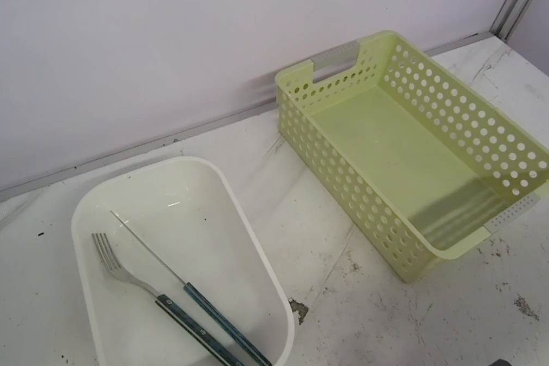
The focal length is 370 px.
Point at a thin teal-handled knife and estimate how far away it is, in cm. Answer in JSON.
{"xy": [201, 301], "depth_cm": 37.6}
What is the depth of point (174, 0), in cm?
41.4
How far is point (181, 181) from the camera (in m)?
0.432
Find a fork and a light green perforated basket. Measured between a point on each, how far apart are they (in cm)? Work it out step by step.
Fork: at (125, 276), depth ≈ 40.1 cm
Light green perforated basket: at (340, 162), depth ≈ 41.6 cm
Gap in the image plane ≈ 26.6 cm
Depth gap = 41.6 − 40.1 = 1.5 cm
Straight-line distance = √(gap in the image plane² + depth gap²) = √(26.6² + 1.5²) = 26.6 cm
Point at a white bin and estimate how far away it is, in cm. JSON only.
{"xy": [259, 253], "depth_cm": 35.5}
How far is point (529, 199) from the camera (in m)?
0.375
